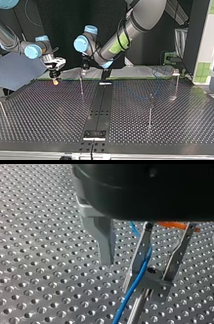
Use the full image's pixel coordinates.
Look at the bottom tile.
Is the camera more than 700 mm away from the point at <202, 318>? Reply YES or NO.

NO.

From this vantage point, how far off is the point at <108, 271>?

~390 mm.

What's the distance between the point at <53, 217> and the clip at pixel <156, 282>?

~313 mm.

